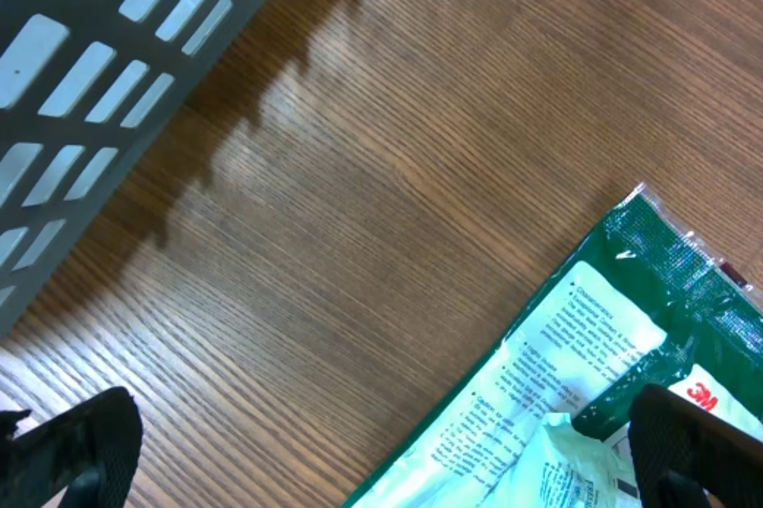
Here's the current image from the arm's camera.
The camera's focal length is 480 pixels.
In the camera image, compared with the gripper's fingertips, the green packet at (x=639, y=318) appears higher.
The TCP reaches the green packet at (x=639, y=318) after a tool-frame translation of 0.117 m to the right, 0.056 m down and 0.113 m forward.
